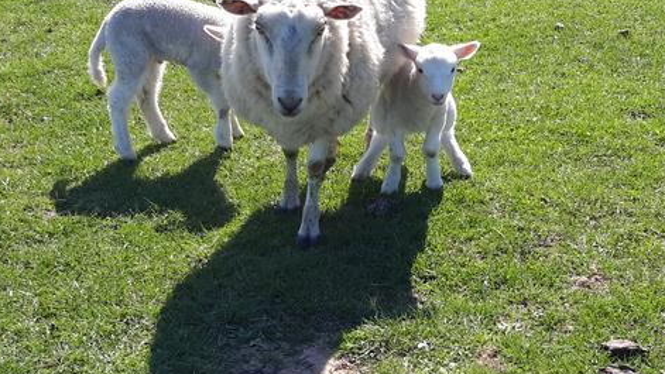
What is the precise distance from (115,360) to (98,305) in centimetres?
58

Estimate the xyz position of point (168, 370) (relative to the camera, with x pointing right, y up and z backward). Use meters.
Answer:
(-0.91, -1.03, -5.37)

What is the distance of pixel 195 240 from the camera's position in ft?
21.4

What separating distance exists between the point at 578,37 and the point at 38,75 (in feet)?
17.1

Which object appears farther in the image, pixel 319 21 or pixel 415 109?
pixel 415 109

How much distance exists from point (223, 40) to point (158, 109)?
59.8 inches

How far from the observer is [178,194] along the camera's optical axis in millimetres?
7105

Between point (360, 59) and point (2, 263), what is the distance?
9.00 feet

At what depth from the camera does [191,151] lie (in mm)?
7700

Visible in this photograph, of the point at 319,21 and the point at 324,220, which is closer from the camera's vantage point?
the point at 319,21

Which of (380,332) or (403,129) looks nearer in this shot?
(380,332)

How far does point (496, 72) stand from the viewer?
8.70 m

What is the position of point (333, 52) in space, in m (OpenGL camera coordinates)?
(0.01, 0.85, -6.00)

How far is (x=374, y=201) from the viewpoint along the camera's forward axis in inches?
268

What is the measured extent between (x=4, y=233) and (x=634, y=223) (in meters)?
4.38

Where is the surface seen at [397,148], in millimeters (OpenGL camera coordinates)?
(478, 277, -6874)

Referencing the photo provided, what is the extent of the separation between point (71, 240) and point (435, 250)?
250 cm

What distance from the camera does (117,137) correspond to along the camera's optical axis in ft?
24.8

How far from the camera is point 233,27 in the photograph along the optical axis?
6472 millimetres

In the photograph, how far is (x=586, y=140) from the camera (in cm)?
747

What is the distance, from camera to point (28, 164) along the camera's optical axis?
7682 millimetres
